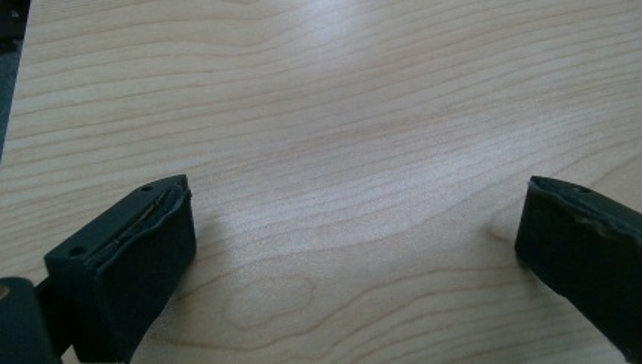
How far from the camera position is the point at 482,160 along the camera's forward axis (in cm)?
11.3

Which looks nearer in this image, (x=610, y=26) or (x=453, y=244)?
(x=453, y=244)

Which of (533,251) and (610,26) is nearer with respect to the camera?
(533,251)

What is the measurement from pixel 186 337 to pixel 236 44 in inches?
4.34

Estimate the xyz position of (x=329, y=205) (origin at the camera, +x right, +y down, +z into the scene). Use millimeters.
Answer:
(3, 8, 107)

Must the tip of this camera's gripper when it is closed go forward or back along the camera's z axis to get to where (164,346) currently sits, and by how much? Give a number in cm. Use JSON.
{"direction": "back", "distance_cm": 2.0}

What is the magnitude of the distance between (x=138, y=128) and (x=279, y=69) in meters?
0.06

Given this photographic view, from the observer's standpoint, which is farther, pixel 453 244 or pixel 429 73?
pixel 429 73

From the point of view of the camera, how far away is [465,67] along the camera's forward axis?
12.9cm

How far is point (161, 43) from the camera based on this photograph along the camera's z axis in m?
0.14

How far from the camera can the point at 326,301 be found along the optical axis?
0.314ft

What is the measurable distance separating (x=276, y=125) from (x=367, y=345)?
0.08 m

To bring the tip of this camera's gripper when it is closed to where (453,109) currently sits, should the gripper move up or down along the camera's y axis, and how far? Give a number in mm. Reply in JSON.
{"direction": "up", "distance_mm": 29}

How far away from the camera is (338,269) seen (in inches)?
3.90

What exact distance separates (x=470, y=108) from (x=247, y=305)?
0.337ft

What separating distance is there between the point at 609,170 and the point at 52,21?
230mm

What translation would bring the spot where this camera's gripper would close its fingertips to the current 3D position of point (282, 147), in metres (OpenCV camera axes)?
(-0.024, -0.014, 0.005)

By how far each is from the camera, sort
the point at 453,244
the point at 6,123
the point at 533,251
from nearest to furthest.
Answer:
the point at 533,251 < the point at 453,244 < the point at 6,123

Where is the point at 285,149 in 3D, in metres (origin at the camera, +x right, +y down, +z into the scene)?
(-0.013, -0.012, 0.116)

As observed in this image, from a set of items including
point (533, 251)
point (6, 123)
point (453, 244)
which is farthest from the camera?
point (6, 123)

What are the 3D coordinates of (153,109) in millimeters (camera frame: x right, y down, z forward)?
(-64, -27, 124)

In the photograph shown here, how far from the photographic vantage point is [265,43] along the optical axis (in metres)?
0.14

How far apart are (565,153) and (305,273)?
0.321 ft

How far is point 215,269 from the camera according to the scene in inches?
3.94

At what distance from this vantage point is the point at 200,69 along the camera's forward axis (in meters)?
0.13

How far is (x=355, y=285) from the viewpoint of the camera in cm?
9.7

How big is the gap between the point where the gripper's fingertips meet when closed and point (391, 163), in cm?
1.7
